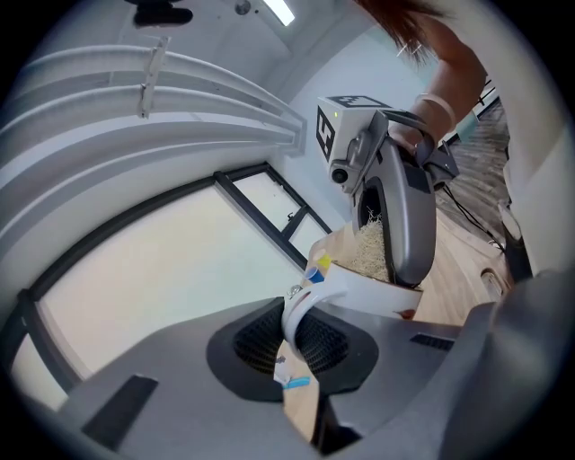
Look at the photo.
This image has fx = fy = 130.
How far from the camera would you say the point at 369,161 is?
Options: 4 inches | 8 inches
4 inches

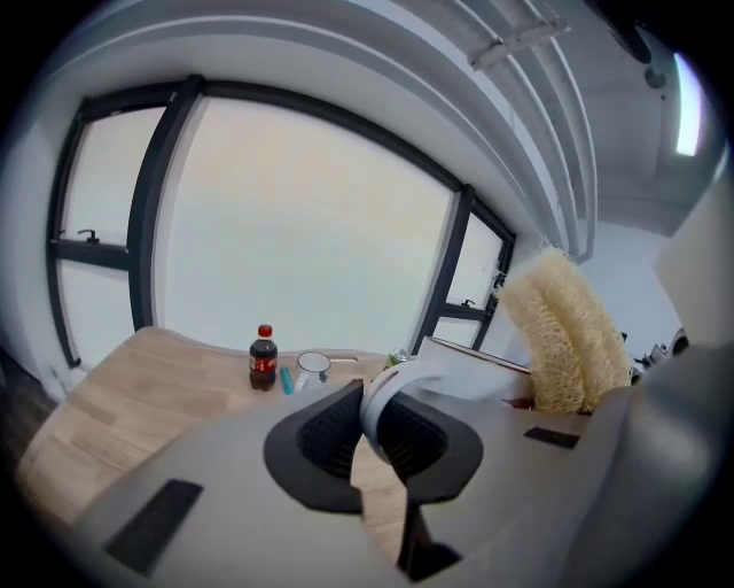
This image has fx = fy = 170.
How far from the camera would you say the point at 346,317 is?
Options: 178 inches | 382 inches | 39 inches | 83 inches
39 inches

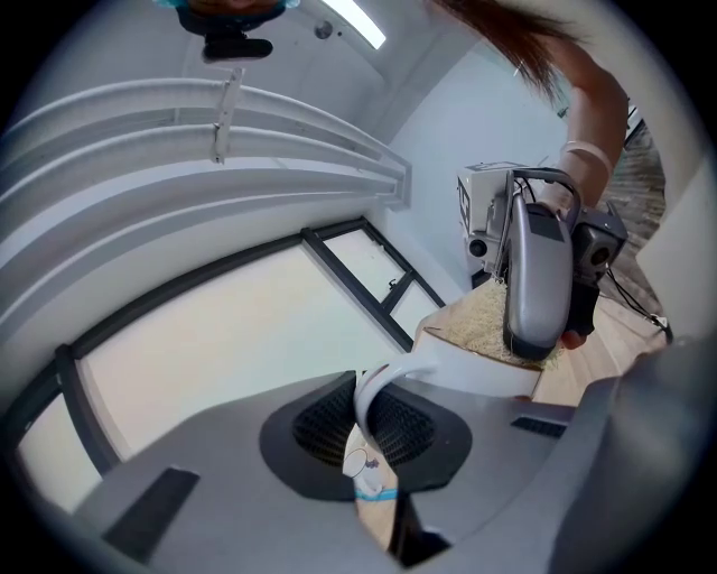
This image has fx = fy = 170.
How far from the camera would you say the point at 408,274 is?
Options: 123 inches | 68 inches
68 inches

